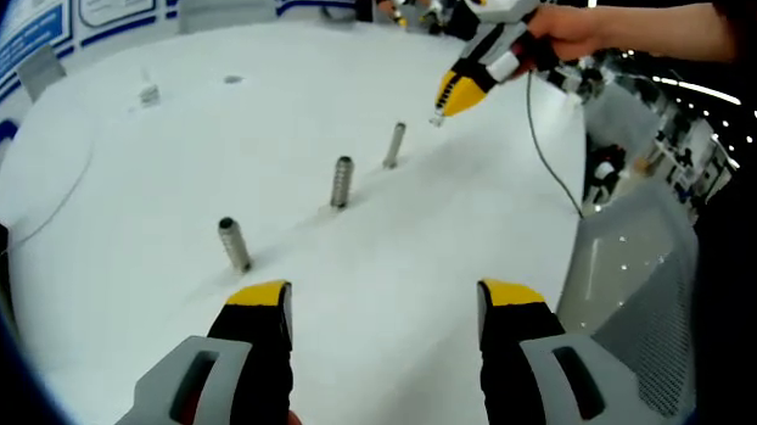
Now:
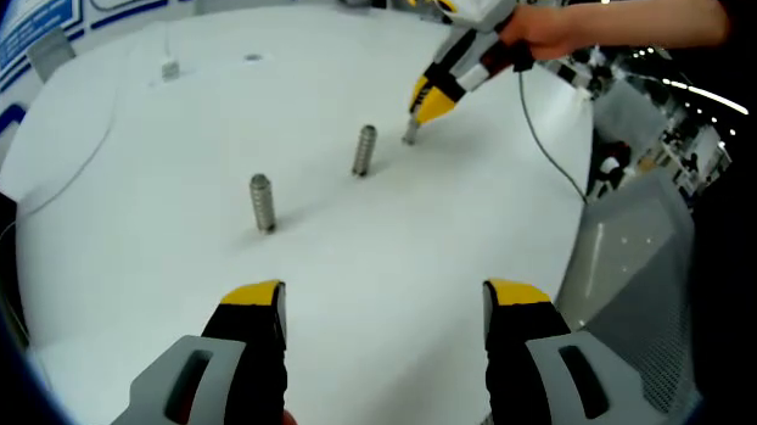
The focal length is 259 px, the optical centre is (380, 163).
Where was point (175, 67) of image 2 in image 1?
[155, 92]
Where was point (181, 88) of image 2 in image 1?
[161, 115]
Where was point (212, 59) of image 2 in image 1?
[193, 82]
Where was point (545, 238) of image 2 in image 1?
[540, 259]
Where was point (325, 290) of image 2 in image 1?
[304, 331]
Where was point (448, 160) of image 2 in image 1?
[434, 183]
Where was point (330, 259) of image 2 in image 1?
[308, 299]
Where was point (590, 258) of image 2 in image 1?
[589, 275]
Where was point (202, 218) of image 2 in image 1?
[180, 256]
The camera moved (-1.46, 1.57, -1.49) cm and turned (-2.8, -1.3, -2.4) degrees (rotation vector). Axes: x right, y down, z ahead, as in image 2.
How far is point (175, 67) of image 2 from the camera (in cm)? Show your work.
Match in image 1: (155, 92)
Lens distortion: too large to triangulate
Depth by eye ≈ 30.8 cm
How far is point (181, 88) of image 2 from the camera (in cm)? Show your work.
Match in image 1: (161, 115)
Lens distortion: too large to triangulate
Depth by eye ≈ 31.2 cm
